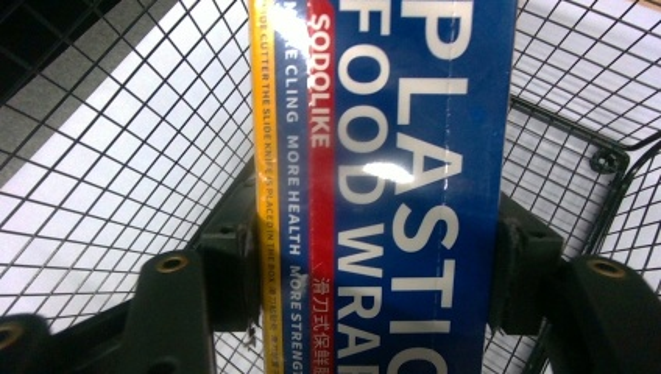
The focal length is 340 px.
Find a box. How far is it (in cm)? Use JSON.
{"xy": [406, 156], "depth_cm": 6.0}
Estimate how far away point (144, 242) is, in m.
0.221
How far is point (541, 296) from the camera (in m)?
0.062
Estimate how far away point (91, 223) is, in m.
0.229
